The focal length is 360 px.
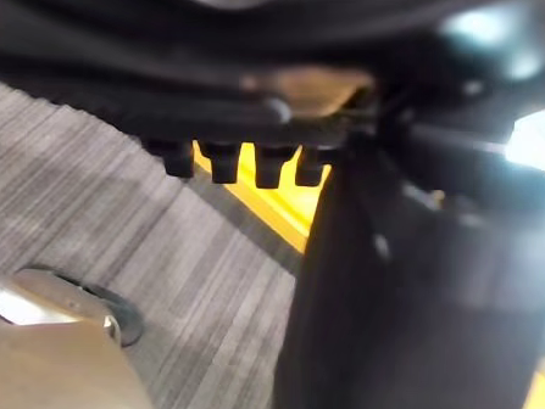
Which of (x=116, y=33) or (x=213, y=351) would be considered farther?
(x=213, y=351)

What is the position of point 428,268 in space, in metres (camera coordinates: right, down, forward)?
(0.020, 0.008, 0.047)

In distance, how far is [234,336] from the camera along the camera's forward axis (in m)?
0.638

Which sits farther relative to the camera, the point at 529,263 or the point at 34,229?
the point at 34,229

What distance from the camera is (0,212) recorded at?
0.498 m

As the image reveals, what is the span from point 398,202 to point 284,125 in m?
0.028

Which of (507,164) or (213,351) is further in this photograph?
(213,351)

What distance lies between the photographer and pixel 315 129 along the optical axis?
2.82 inches

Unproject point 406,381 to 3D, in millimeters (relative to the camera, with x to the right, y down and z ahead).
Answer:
(18, 24, 50)

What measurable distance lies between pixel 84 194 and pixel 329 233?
0.584 m

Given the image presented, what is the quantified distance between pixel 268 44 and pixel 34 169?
23.68 inches

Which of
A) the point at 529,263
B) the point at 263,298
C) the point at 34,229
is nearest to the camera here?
the point at 529,263

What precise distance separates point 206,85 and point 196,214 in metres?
0.608

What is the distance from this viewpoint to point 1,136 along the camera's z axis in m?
0.520

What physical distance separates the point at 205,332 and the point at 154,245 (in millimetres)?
173

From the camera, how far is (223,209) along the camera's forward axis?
684mm

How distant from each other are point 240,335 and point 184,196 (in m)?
0.270

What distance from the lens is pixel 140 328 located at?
1.823 feet

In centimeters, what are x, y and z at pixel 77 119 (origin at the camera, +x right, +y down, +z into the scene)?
(-32.0, -13.9, 57.9)

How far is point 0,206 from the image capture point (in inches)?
19.66

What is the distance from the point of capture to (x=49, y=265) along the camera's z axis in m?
0.514

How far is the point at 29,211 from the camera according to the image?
516mm

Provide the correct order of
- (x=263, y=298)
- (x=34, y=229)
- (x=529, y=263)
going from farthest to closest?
(x=263, y=298) > (x=34, y=229) > (x=529, y=263)
